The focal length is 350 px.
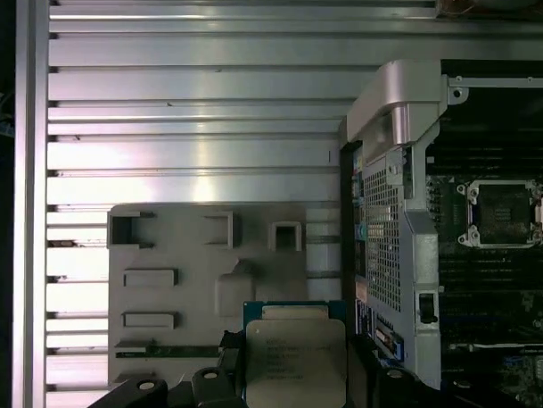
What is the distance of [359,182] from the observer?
1.196 ft

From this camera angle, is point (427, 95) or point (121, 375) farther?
point (121, 375)

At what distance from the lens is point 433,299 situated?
0.23m

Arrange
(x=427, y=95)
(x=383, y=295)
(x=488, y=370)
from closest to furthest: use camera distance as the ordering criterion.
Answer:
(x=427, y=95) < (x=383, y=295) < (x=488, y=370)

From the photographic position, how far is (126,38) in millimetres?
411

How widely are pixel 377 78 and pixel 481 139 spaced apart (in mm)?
204

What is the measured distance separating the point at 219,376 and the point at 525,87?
0.887 ft

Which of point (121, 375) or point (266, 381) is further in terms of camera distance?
point (121, 375)

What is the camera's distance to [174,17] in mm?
413

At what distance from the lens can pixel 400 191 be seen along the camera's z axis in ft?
0.83

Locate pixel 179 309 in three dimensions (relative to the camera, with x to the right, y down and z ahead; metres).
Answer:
(-0.101, 0.116, 0.386)

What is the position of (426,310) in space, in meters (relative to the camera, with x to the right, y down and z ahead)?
(0.103, 0.070, 0.230)

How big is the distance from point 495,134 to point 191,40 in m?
0.36

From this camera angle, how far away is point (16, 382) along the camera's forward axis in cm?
38.3

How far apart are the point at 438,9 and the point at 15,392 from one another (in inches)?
25.54

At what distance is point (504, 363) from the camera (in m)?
0.37

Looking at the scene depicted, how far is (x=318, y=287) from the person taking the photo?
0.40 m

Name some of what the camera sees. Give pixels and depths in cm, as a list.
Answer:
- cpu [295,364]: 14.2 cm
- fixture plate [168,252]: 39.0 cm
